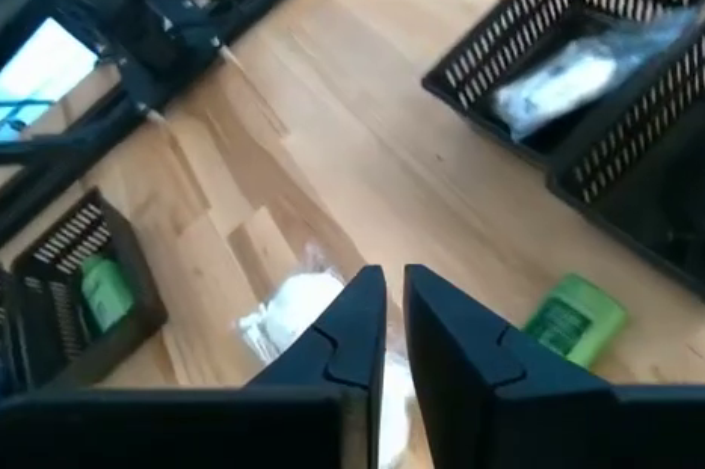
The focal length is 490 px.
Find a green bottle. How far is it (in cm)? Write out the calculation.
Pixel: (107, 293)
Edges: (86, 299), (124, 280)
Span in pixels = sqrt((124 - 86)^2 + (299 - 280)^2) = 42 px
Real span: about 3.8 cm
Distance = focal length * real span / span in pixels = 490 * 3.8 / 42 = 44.3 cm
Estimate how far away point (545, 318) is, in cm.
26.6
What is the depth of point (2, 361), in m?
0.441
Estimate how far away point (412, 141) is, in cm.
38.6
